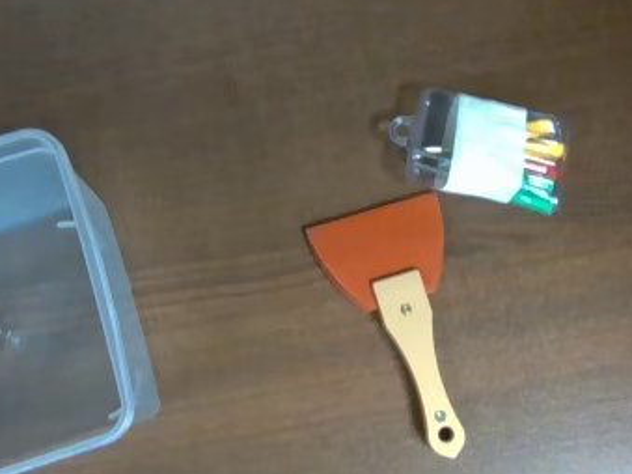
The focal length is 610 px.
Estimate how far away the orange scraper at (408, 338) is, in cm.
42.7
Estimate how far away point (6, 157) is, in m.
0.353
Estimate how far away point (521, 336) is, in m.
0.433
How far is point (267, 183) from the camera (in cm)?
44.6
